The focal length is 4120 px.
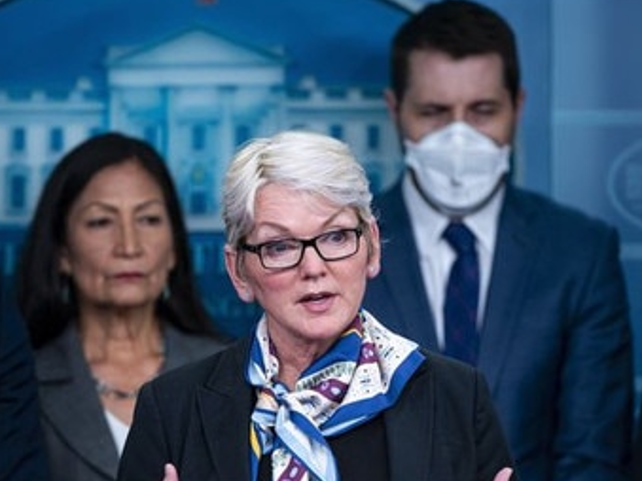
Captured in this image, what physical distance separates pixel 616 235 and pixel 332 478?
3713 millimetres

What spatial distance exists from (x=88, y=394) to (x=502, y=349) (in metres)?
0.96

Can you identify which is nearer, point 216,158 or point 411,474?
point 411,474

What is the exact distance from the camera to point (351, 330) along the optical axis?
21.8 ft

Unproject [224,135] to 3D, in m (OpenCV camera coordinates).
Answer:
(-0.26, -0.28, 11.18)

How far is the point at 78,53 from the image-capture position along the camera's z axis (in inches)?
436

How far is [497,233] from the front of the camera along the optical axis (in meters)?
9.75

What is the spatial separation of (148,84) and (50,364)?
5.73 ft

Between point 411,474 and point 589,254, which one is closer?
point 411,474

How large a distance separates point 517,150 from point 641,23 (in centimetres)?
48

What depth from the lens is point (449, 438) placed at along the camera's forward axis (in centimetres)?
654

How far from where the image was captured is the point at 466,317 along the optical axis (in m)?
9.59

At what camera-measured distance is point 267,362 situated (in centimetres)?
666

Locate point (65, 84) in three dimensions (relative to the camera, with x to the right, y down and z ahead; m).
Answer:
(-0.69, -0.42, 11.10)

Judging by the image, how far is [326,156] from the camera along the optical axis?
6512 millimetres

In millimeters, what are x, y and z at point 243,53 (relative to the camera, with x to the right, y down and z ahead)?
(-210, -505, 11174)

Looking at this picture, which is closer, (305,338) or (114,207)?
(305,338)

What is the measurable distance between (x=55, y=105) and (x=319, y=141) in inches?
180

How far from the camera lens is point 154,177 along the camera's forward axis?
992 cm

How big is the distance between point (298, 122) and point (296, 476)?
4.85 meters

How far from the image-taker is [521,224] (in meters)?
9.77
